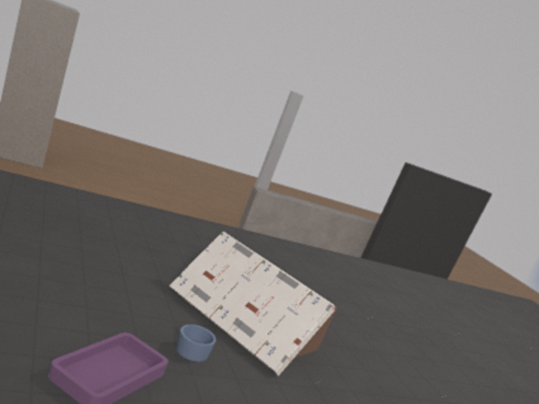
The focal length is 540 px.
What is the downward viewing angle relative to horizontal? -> 13°
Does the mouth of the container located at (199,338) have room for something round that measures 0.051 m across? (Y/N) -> N
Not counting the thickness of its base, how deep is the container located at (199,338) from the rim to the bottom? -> 0.014 m
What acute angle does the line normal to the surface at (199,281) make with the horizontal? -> 40°
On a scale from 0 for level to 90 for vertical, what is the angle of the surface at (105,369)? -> 0°
